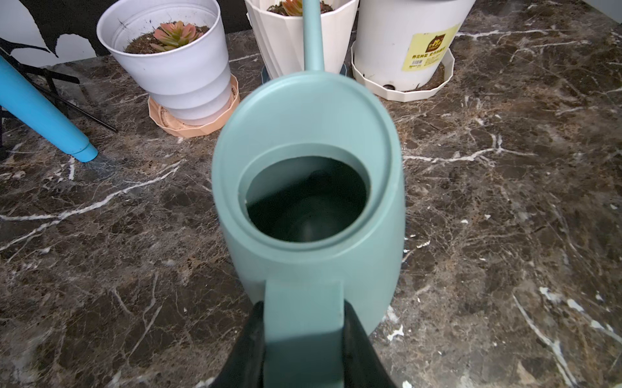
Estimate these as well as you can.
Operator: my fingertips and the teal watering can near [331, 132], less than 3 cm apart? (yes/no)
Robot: No
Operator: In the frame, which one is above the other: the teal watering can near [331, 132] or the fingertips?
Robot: The teal watering can near [331, 132]
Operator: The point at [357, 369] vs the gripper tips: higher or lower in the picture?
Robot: Lower
